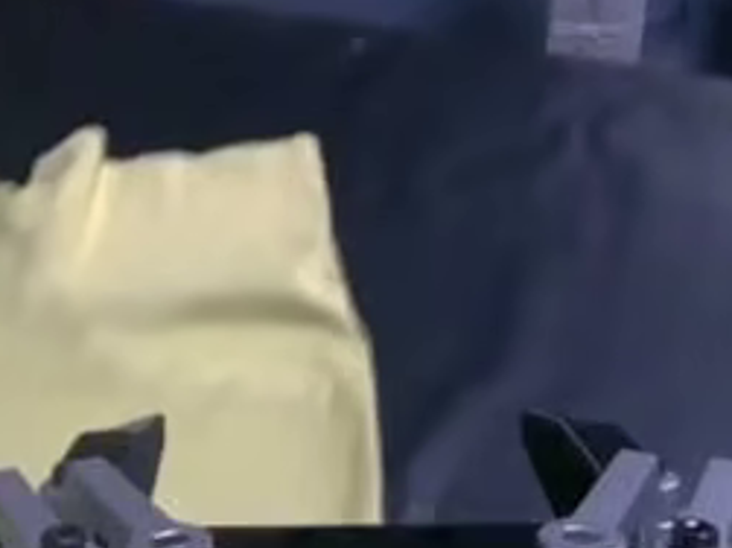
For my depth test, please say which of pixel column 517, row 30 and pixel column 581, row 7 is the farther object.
pixel column 517, row 30

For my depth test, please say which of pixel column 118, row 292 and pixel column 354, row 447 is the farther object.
pixel column 118, row 292

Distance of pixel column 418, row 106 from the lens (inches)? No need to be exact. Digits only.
19

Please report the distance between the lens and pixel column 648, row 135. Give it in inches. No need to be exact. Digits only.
18

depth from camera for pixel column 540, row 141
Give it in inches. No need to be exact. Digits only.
18

